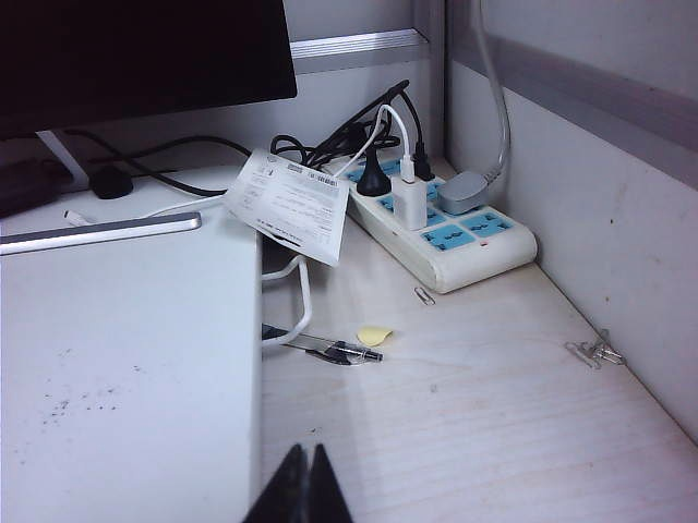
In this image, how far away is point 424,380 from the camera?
35.0 centimetres

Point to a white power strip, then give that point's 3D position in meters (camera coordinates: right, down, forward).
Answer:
(447,229), at (0.085, -0.028, 0.454)

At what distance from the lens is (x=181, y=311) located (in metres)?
0.321

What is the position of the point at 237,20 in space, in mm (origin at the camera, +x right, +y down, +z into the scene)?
(-94, -192, 399)

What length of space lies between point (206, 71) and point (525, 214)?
31.0cm

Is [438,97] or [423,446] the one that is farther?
[438,97]

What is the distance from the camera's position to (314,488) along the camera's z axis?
0.082m

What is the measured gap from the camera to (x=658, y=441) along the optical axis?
0.961 feet

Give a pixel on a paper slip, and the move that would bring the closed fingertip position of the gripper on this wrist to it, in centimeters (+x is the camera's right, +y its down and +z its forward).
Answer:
(289,201), offset (-4.8, -8.9, 33.7)

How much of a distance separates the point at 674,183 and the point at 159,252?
1.169 feet

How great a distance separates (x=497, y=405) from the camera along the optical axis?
325 mm

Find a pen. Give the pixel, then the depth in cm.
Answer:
(326, 348), 38.5 cm

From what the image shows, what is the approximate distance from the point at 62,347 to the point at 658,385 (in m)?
0.370

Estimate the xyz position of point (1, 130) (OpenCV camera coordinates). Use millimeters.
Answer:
(-300, -110, 421)

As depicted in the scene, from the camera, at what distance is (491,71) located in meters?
0.490

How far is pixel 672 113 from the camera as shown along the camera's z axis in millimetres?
271

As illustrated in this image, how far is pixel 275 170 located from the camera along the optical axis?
481 millimetres

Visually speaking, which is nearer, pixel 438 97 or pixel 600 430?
pixel 600 430

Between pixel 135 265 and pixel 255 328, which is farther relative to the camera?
pixel 135 265

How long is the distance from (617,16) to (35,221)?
0.500m
